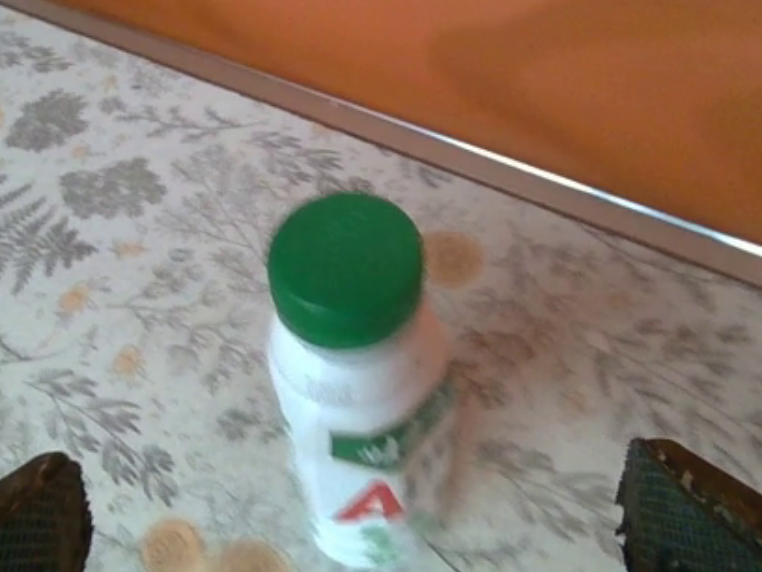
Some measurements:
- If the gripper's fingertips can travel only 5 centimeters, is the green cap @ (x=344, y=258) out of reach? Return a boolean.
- true
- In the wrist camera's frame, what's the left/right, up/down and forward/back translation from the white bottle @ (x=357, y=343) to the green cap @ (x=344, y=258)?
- left by 0.3 centimeters, up by 2.1 centimeters and forward by 0.0 centimeters
